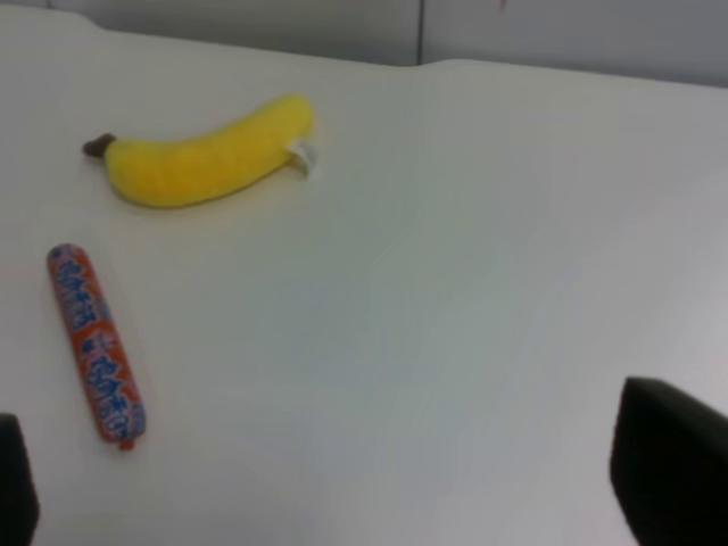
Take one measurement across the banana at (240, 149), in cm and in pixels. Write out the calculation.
Actual span ≈ 17.0 cm
Endpoints: (108, 179), (313, 133)
Span in pixels = √((313 - 108)² + (179 - 133)²) = 210 px
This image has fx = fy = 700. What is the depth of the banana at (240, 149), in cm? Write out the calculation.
Distance from the camera = focal length × actual span / span in pixels = 700 × 17.0 / 210 = 56.7 cm
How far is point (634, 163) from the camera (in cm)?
57.1
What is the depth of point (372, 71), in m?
0.665
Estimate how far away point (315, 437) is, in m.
0.418
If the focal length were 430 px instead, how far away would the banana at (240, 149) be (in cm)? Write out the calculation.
Distance from the camera = focal length × actual span / span in pixels = 430 × 17.0 / 210 = 34.8 cm
